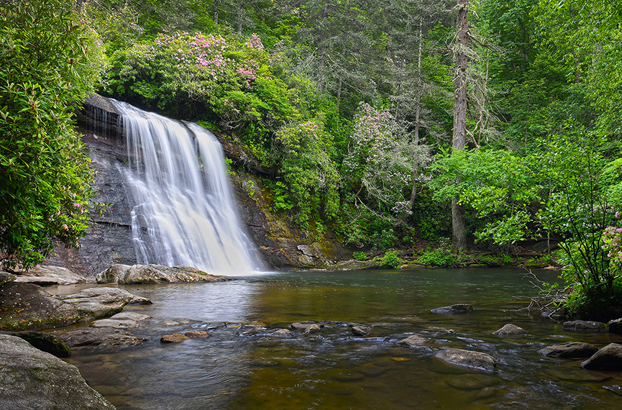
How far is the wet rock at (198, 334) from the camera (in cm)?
463.3
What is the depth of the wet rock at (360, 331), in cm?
468.4
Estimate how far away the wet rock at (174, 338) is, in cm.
434.4
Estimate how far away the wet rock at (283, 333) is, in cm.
469.5
